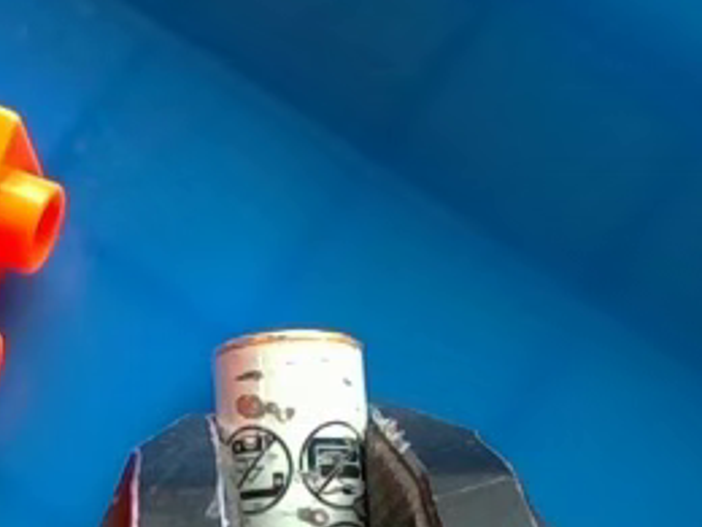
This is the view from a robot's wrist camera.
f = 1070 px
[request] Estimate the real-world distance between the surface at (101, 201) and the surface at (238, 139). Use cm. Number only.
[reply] 1.8
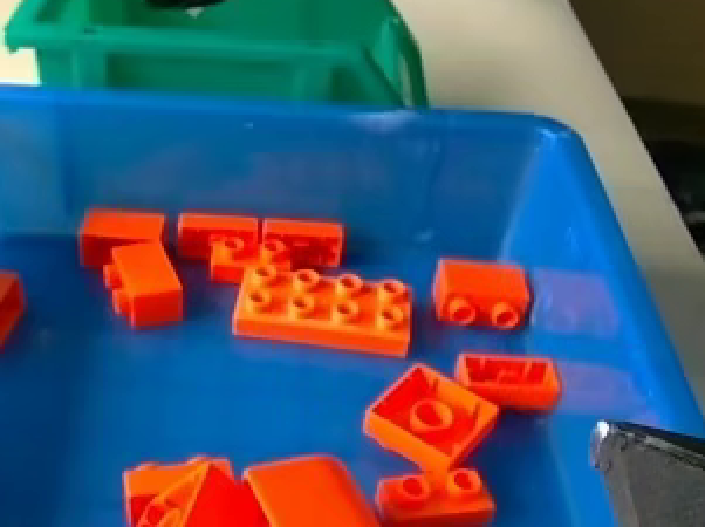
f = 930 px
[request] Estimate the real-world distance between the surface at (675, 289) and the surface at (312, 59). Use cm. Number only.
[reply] 16.5
